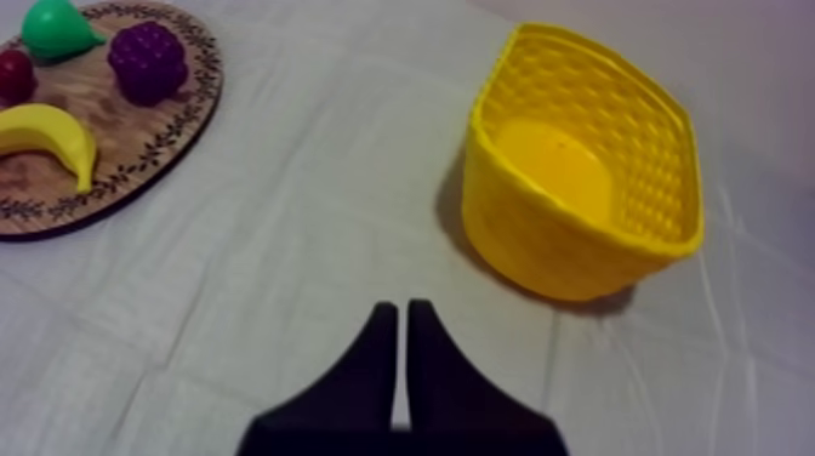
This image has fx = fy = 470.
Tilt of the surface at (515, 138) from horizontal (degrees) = 8
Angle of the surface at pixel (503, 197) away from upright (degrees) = 11
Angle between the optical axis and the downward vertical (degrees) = 36
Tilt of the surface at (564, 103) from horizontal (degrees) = 81
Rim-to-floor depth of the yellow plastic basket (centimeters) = 9.9
